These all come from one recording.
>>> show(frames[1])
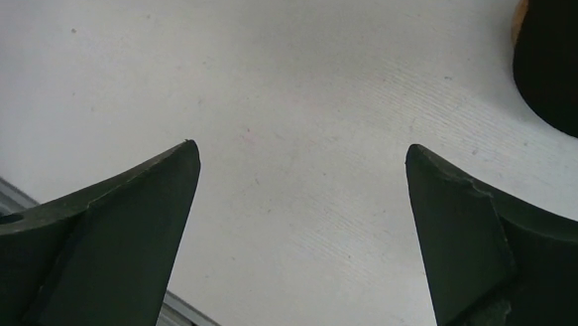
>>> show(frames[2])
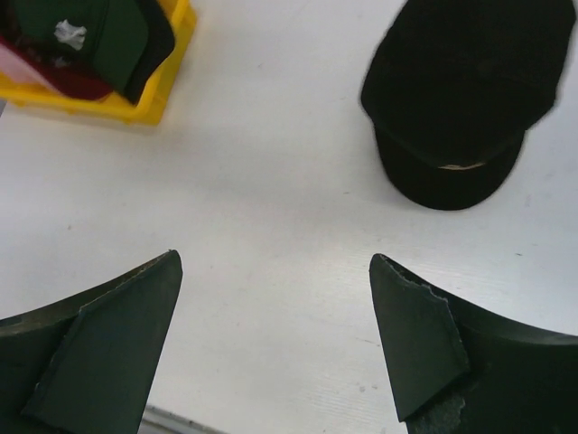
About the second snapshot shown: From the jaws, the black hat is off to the right as seen in the photo.
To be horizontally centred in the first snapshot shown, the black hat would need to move left.
